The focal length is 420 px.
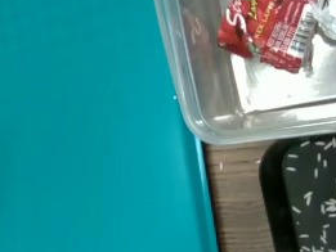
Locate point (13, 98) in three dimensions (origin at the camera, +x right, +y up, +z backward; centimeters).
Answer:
(-14.4, 2.6, -37.8)

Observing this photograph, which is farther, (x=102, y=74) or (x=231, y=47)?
(x=102, y=74)

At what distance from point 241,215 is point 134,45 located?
0.155 metres

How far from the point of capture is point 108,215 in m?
0.350

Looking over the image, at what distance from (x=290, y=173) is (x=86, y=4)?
210mm

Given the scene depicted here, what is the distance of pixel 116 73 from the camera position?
1.124 feet

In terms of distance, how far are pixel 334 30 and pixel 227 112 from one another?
0.284 ft

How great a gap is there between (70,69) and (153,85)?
0.079 meters

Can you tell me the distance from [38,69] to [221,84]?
168mm

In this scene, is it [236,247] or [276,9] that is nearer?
[276,9]

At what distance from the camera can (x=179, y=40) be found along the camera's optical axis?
0.723 ft

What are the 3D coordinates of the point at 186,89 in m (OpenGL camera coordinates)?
(0.009, 0.019, -0.218)

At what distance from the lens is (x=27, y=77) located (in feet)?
1.218

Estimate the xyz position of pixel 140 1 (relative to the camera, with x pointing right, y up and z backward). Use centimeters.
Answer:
(-2.2, 9.8, -33.3)

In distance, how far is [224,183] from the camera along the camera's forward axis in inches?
12.43

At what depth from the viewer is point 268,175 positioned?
0.997ft

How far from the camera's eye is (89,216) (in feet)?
1.170

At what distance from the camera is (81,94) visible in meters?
0.354

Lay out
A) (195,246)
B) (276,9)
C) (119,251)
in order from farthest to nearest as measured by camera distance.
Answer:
(119,251), (195,246), (276,9)

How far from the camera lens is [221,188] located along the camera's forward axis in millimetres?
317

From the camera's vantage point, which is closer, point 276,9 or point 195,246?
point 276,9

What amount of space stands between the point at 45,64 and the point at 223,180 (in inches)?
7.23

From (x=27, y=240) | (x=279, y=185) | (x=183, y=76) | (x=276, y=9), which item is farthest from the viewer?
(x=27, y=240)
